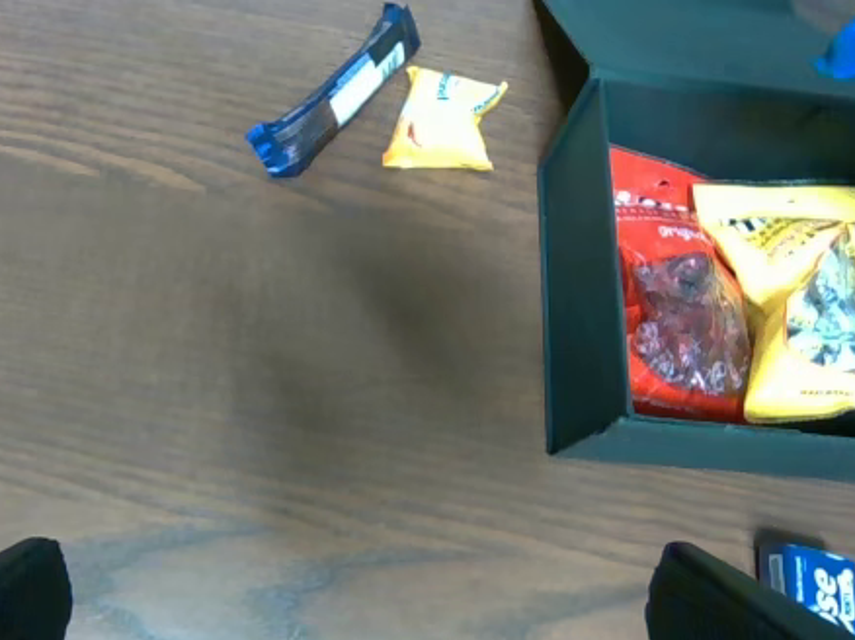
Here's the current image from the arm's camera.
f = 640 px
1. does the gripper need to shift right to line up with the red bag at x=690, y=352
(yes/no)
Yes.
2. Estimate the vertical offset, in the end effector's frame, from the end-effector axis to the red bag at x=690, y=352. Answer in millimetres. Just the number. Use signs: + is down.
65
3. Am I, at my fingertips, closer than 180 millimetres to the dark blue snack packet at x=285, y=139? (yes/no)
No.
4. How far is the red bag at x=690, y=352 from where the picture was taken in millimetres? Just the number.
312
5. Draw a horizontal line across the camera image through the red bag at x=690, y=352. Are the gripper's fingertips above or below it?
Below.
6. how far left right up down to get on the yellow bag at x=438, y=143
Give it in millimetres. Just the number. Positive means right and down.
(48, -20)
